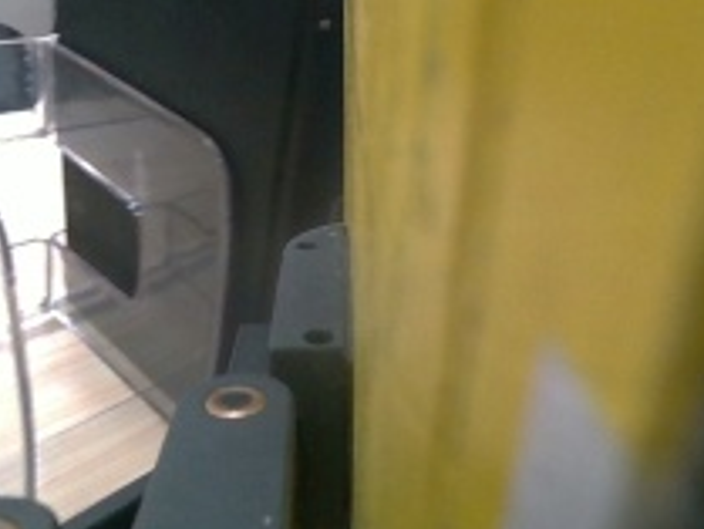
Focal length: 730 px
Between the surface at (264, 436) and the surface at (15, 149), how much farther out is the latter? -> 24.0 cm.
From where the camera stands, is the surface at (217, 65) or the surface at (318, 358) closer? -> The surface at (318, 358).
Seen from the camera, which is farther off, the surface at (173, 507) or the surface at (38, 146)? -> The surface at (38, 146).
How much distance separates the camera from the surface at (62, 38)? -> 30.4 cm.
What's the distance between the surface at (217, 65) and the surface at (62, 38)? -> 10.0 cm.
